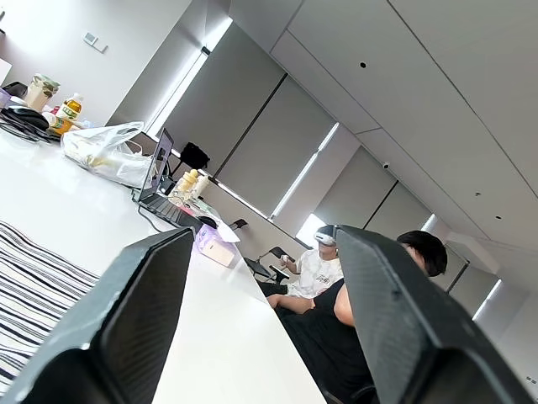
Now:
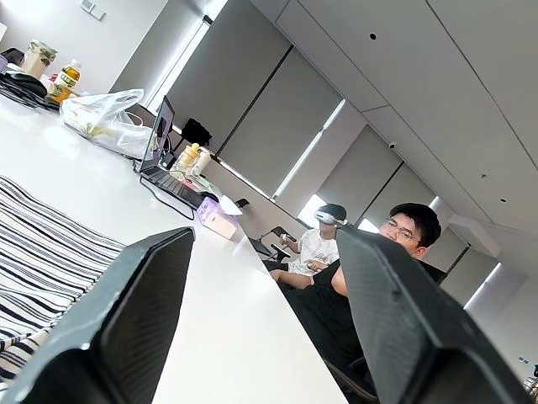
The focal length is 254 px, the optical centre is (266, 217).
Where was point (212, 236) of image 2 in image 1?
[209, 264]
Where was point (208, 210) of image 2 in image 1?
[206, 238]
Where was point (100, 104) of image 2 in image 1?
[101, 137]
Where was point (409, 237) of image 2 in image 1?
hidden
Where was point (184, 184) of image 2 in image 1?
[182, 210]
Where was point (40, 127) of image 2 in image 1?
[40, 160]
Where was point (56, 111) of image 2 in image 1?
[57, 143]
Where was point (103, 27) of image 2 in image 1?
[105, 59]
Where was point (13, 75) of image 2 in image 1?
[16, 110]
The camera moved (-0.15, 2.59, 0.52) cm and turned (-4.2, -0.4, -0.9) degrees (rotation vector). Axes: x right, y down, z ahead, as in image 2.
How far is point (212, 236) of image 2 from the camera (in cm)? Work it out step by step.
Match in image 1: (209, 264)
Lens distortion: small
Without the rotation = (209, 264) rotated by (4.2, 0.4, 0.9) degrees = (211, 244)
Shift in y = 244 - 236 = 8 px, too small to triangulate
Depth ~ 68.2 cm
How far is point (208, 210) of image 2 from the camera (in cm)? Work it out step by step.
Match in image 1: (206, 238)
Lens distortion: small
Without the rotation = (206, 238) rotated by (4.2, 0.4, 0.9) degrees = (208, 218)
Shift in y = 218 - 210 = 8 px, too small to triangulate
Depth ~ 73.7 cm
